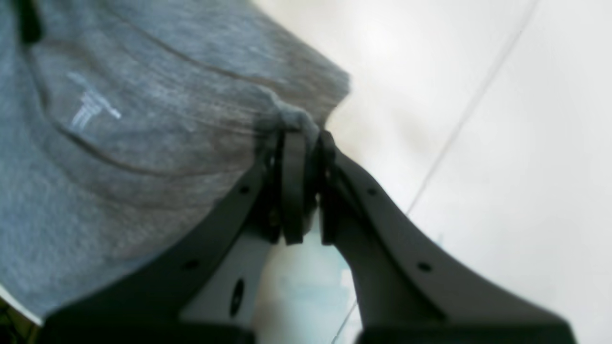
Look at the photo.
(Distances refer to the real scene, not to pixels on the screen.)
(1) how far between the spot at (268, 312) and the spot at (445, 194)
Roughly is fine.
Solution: 14 cm
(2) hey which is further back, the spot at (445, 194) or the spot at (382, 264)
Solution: The spot at (445, 194)
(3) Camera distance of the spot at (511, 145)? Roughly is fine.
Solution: 14 cm
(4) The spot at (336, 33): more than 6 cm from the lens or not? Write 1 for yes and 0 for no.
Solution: 1
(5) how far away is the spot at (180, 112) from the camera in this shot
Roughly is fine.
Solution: 14 cm
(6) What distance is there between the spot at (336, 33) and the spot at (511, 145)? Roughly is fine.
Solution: 11 cm
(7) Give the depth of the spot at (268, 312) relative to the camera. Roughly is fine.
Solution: 18 cm
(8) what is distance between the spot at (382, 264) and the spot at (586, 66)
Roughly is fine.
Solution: 16 cm
